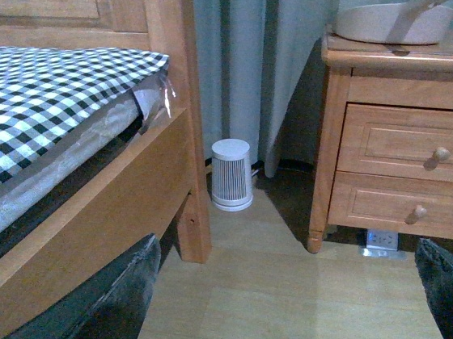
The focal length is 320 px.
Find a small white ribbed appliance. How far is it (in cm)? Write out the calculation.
Position in the image: (232, 195)
Edge pixels: (232, 139), (232, 211)
Apparent size = 211 - 139 = 72 px
Real size ≈ 21.6 cm
Distance from the camera = focal length × real size / apparent size = 320 × 21.6 / 72 = 96.0 cm
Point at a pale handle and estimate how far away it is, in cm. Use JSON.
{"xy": [441, 155], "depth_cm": 61.1}
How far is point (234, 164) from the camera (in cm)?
92.8
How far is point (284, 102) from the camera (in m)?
0.901
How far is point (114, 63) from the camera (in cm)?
42.5
